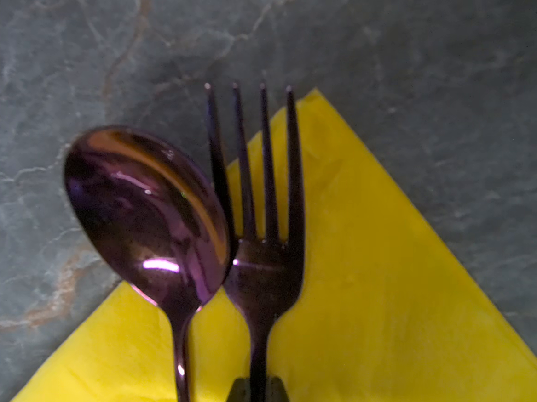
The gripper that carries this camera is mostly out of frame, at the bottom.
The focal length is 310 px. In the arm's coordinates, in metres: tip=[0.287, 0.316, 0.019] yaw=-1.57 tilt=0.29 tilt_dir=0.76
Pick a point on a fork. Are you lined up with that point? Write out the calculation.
Fork: pixel (263, 258)
Spot straight below the gripper: (256, 378)
Offset right in the picture ≈ 0.004 m
Offset up in the picture ≈ 0.042 m
Picture right, in the arm's axes = (cos(yaw), sin(yaw)) = (cos(-1.57), sin(-1.57)) = (0.001, -1.000)
Picture up, in the arm's axes = (-sin(yaw), cos(yaw)) = (1.000, 0.001)
Move = offset right * picture right + offset up * picture up = 0.004 * (0.001, -1.000) + 0.042 * (1.000, 0.001) = (0.042, -0.004) m
Target = tip + move = (0.287, 0.316) + (0.042, -0.004) = (0.329, 0.312) m
Length of the move = sqrt(0.042^2 + (-0.004)^2) = 0.042 m
Lined up (within 0.02 m)? 0.042 >= 0.02, so no
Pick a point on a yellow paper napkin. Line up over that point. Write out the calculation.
Yellow paper napkin: pixel (406, 334)
Spot straight below the gripper: (256, 378)
Offset right in the picture ≈ 0.043 m
Offset up in the picture ≈ 0.022 m
Picture right, in the arm's axes = (cos(yaw), sin(yaw)) = (cos(-1.57), sin(-1.57)) = (0.001, -1.000)
Picture up, in the arm's axes = (-sin(yaw), cos(yaw)) = (1.000, 0.001)
Move = offset right * picture right + offset up * picture up = 0.043 * (0.001, -1.000) + 0.022 * (1.000, 0.001) = (0.022, -0.043) m
Target = tip + move = (0.287, 0.316) + (0.022, -0.043) = (0.309, 0.273) m
Length of the move = sqrt(0.022^2 + (-0.043)^2) = 0.048 m
Already lined up (within 0.02 m)? 0.048 >= 0.02, so no
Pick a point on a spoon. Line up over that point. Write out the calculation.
Spoon: pixel (143, 210)
Spot straight below the gripper: (256, 378)
Offset right in the picture ≈ -0.020 m
Offset up in the picture ≈ 0.057 m
Picture right, in the arm's axes = (cos(yaw), sin(yaw)) = (cos(-1.57), sin(-1.57)) = (0.001, -1.000)
Picture up, in the arm's axes = (-sin(yaw), cos(yaw)) = (1.000, 0.001)
Move = offset right * picture right + offset up * picture up = -0.020 * (0.001, -1.000) + 0.057 * (1.000, 0.001) = (0.057, 0.020) m
Target = tip + move = (0.287, 0.316) + (0.057, 0.020) = (0.344, 0.336) m
Length of the move = sqrt(0.057^2 + 0.020^2) = 0.060 m
Already lined up (within 0.02 m)? 0.060 >= 0.02, so no
